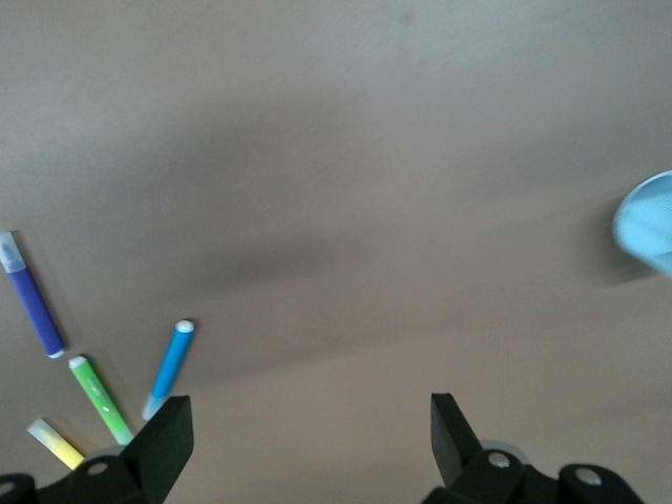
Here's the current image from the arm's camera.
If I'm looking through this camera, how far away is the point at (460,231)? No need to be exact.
374 mm.
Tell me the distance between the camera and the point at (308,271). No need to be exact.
387 mm.
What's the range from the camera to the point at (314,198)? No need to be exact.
360 mm.
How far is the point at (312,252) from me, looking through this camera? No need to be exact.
380 mm.
